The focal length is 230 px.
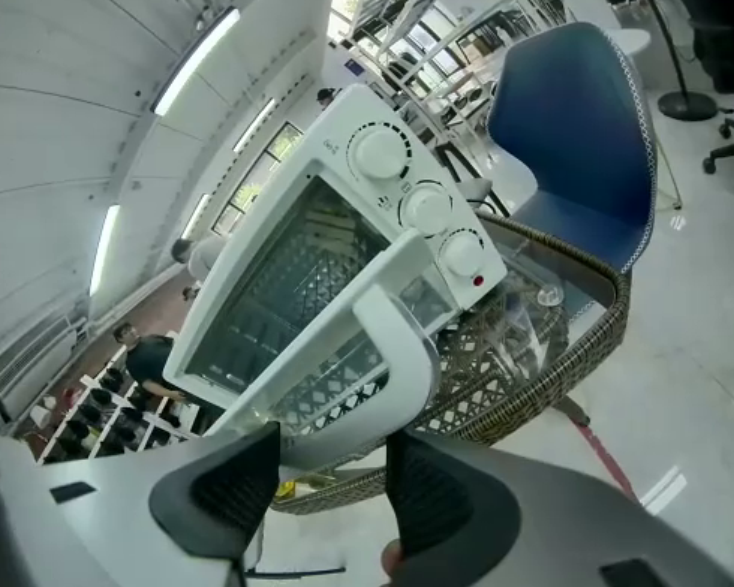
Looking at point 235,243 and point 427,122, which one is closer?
point 235,243

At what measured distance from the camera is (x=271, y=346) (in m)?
0.435

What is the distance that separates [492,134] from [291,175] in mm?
693

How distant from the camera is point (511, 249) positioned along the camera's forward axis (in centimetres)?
30.9

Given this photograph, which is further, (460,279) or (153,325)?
(153,325)

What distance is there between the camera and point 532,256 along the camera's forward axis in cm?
27.4

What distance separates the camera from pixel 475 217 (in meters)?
0.216

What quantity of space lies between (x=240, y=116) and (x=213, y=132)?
0.538m

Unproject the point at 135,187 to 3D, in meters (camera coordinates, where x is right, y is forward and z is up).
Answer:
(-2.949, 1.930, 1.505)

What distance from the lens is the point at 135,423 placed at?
1.410m

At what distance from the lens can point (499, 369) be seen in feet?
0.750

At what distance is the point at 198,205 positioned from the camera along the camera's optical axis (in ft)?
11.612

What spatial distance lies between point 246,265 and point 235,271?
12 mm

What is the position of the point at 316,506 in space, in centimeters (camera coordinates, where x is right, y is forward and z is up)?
(-6.9, 26.8, -34.6)

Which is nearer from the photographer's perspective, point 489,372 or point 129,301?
point 489,372

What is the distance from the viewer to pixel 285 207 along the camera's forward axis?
183 millimetres

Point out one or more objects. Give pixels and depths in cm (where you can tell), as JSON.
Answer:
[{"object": "white handle", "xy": [403, 328]}, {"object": "oven", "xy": [358, 178], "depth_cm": 17.8}]

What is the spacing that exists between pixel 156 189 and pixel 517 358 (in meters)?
4.289
